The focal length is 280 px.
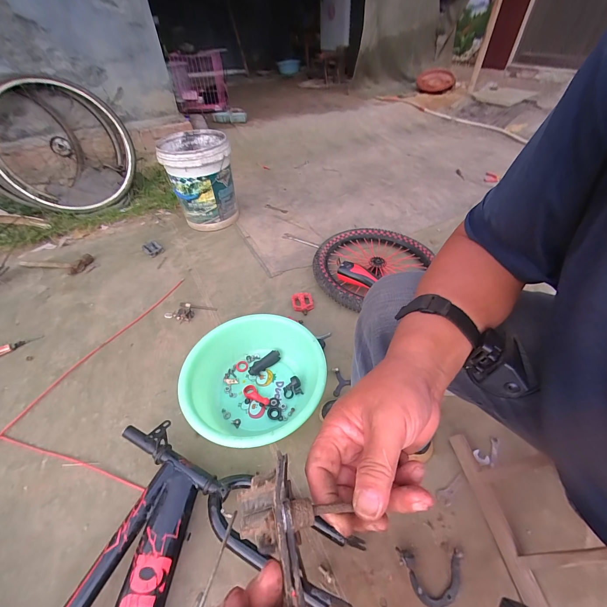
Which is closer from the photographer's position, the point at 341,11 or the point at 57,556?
the point at 57,556

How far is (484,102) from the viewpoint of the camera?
1.975 meters

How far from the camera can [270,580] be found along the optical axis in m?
0.153

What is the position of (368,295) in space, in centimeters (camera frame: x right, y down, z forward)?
(9.5, -1.1, 40.8)

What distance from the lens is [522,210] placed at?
25.4 cm

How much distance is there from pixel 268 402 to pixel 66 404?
1.819 feet

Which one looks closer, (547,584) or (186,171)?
(547,584)

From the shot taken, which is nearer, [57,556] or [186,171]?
[57,556]

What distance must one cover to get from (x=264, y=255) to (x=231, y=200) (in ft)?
1.173

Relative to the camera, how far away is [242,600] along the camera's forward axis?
0.148m

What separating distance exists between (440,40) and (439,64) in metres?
0.160

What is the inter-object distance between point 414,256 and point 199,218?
99.9cm

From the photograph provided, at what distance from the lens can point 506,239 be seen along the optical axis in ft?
0.906

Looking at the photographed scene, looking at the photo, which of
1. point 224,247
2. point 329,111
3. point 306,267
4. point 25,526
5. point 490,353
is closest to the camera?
point 490,353

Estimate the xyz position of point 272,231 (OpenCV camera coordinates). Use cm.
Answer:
(-15.0, -34.4, 135.6)

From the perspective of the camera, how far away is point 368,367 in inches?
19.21

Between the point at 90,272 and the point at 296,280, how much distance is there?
0.864m

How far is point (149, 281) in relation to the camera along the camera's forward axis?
1128 millimetres

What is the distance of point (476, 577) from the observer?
527 millimetres

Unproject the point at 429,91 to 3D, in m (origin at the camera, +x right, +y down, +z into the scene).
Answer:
(0.946, -1.592, 2.113)

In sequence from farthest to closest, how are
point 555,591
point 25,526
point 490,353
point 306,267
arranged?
1. point 306,267
2. point 25,526
3. point 555,591
4. point 490,353

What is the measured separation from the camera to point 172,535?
52.3cm

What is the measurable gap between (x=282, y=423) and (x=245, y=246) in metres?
0.837
